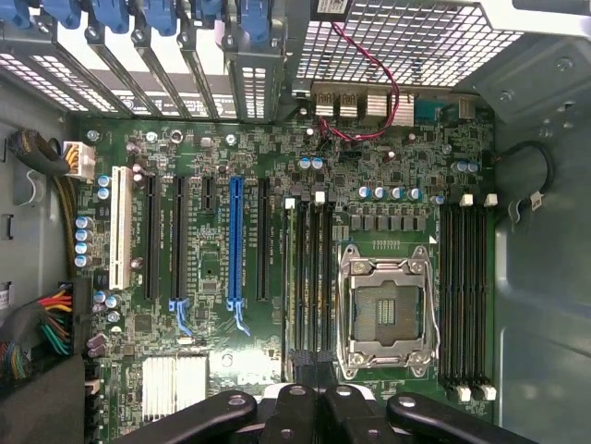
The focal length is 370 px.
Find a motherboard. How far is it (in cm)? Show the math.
Location: (236, 242)
Edges: (93, 280), (492, 270)
Size in the image = √((492 - 93)² + (280 - 270)²) = 399 px
True size ≈ 30.9 cm
Distance = focal length × true size / size in the image = 370 × 30.9 / 399 = 28.7 cm
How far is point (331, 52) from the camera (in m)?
0.21
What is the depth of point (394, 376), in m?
0.28
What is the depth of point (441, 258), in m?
0.29
